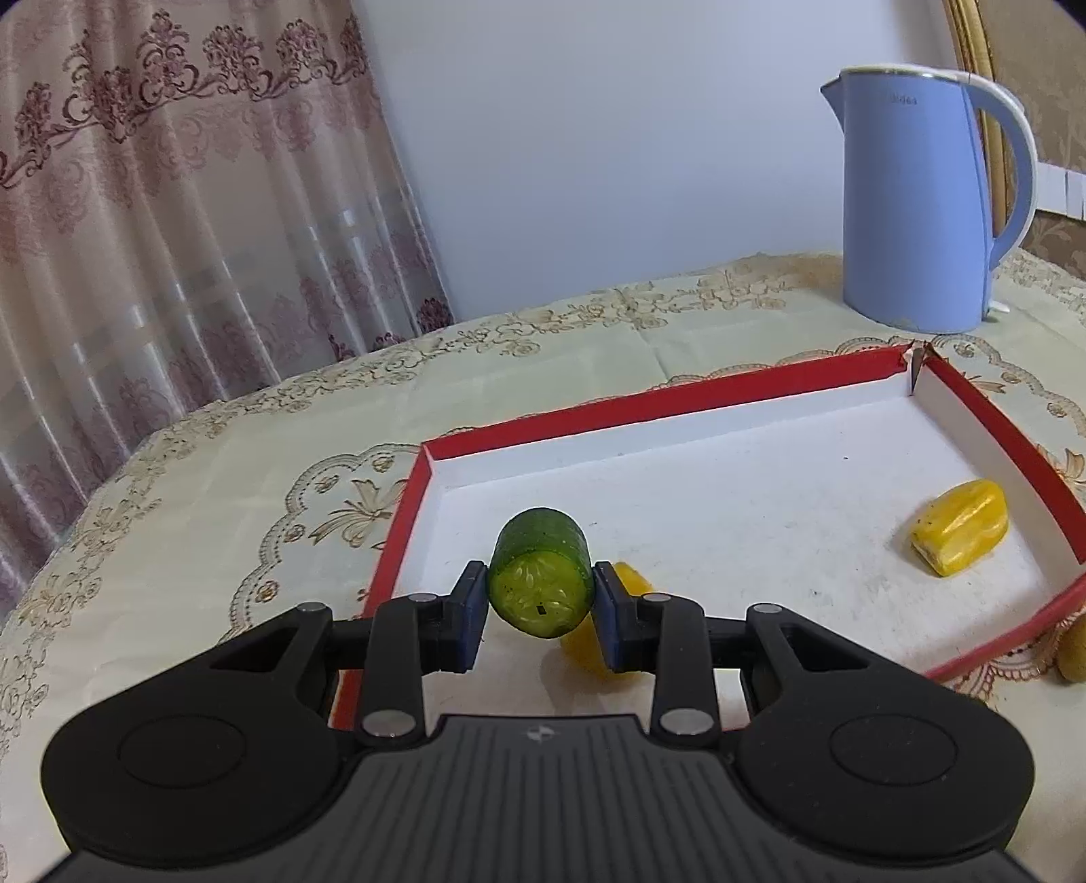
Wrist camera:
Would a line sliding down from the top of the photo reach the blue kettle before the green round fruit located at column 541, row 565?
yes

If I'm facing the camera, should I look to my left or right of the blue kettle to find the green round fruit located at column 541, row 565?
right

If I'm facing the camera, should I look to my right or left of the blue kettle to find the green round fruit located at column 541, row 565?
right

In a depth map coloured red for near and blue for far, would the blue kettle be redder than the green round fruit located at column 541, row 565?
no

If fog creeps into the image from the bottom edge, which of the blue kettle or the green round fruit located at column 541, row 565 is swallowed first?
the green round fruit

